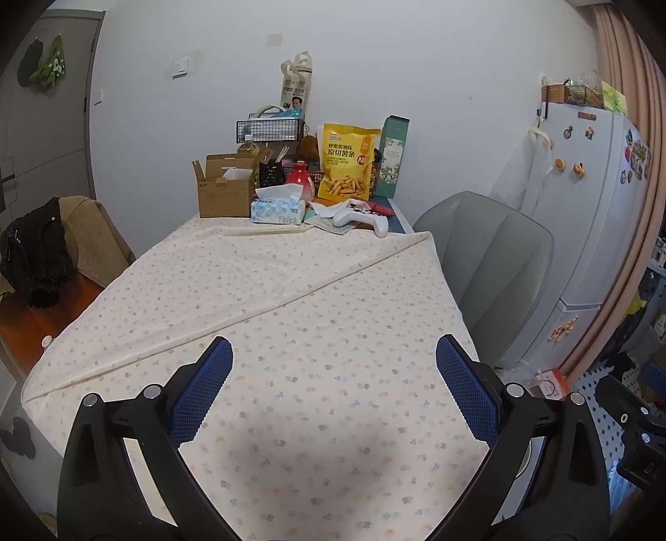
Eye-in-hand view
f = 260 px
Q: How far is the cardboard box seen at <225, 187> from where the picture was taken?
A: 0.655 m
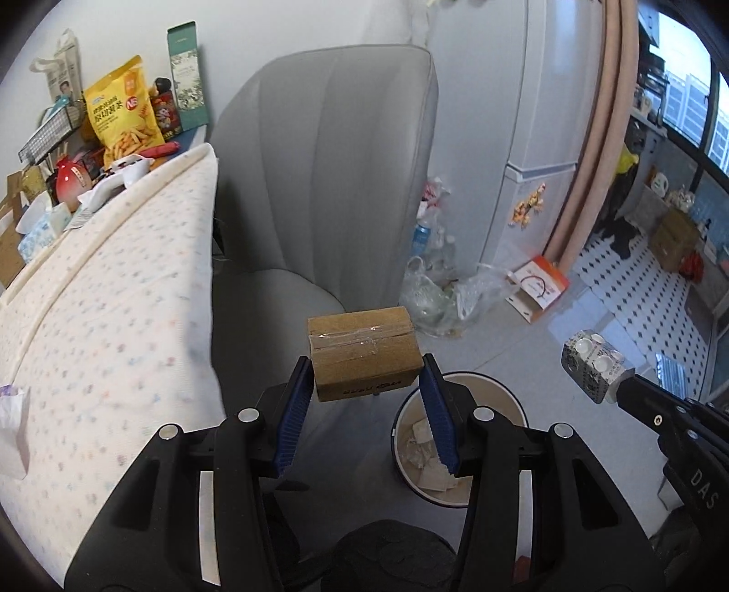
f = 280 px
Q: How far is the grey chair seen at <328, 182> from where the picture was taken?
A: 0.425 m
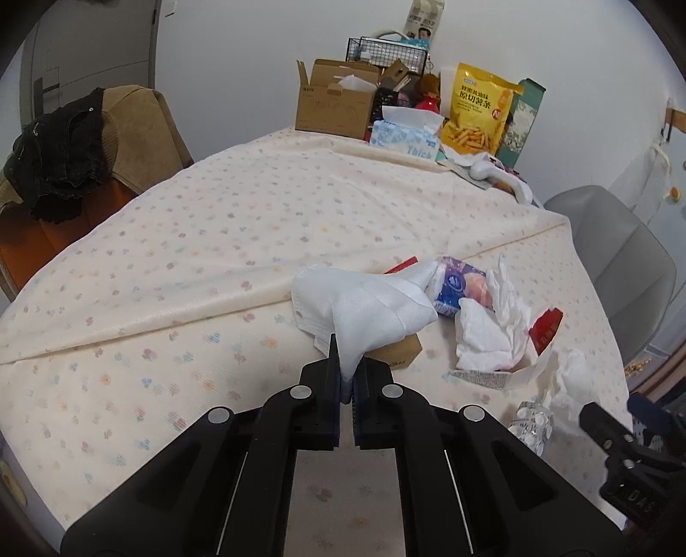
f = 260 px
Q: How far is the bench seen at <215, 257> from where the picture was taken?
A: 0.207 m
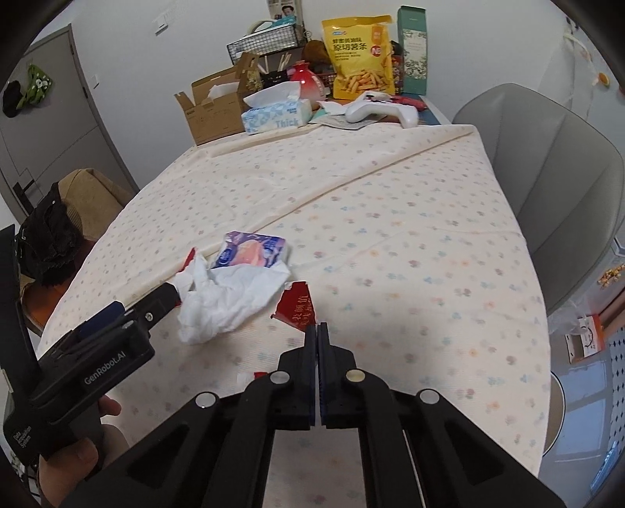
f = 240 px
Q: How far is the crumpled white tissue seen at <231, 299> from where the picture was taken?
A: 0.186 m
